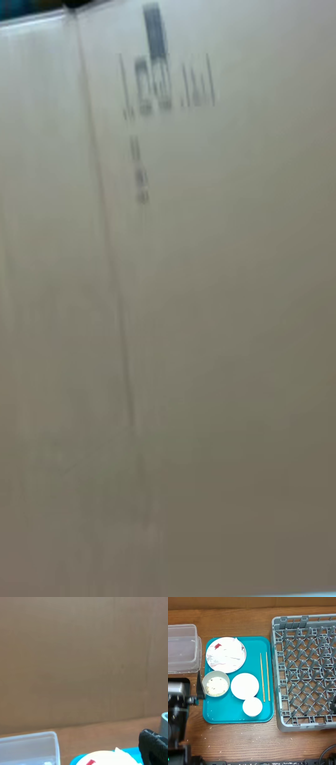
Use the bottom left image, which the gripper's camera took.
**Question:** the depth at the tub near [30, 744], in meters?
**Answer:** 0.440m

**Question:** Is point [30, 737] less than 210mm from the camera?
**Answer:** no

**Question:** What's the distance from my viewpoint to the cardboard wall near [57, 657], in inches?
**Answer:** 21.5in

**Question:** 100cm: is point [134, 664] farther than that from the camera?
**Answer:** no

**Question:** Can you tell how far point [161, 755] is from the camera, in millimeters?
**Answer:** 79mm

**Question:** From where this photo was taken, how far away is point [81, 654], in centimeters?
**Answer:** 55.3cm

